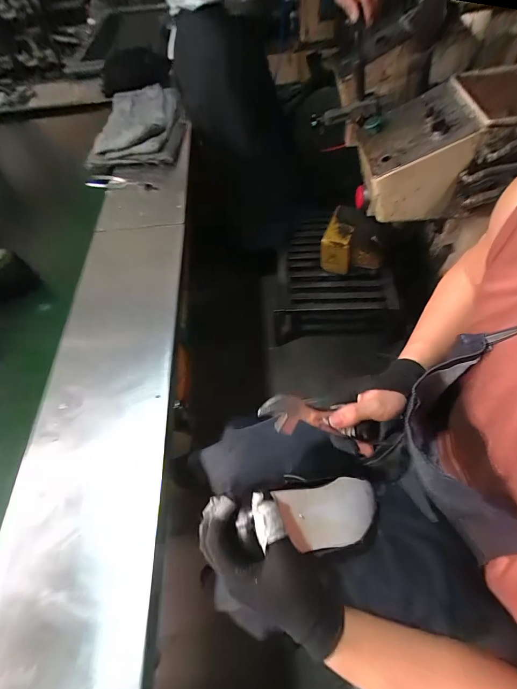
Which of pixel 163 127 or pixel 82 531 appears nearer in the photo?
pixel 82 531

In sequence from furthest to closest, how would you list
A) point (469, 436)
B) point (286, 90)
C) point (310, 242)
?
point (286, 90), point (310, 242), point (469, 436)

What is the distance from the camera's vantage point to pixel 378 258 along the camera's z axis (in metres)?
1.231

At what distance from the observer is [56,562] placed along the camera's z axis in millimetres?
423

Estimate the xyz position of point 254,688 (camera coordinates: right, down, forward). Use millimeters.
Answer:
(-11, 966, 892)

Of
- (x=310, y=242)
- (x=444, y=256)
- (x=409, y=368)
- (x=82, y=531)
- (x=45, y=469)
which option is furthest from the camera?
(x=310, y=242)

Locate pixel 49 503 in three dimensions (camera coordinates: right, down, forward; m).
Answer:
(-0.306, 0.233, 0.465)

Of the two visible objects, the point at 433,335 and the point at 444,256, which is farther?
the point at 444,256

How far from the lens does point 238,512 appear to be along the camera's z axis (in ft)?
1.053

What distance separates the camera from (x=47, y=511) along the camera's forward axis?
1.506 ft

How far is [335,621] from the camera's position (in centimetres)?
28.9

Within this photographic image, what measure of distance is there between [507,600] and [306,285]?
1.084m

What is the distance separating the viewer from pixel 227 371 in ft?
4.708

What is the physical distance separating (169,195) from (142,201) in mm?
77

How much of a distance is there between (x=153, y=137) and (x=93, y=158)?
0.654 feet

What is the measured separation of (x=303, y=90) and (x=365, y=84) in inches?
20.78

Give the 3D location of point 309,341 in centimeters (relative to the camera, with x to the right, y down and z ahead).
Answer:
(23.0, -1.3, 142.2)

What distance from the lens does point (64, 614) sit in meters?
0.394

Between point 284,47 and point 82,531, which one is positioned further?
point 284,47

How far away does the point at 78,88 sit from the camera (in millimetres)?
1333

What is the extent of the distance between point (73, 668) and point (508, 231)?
63.7cm

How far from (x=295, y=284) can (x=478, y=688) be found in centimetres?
115.3

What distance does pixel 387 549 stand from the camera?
0.433 m
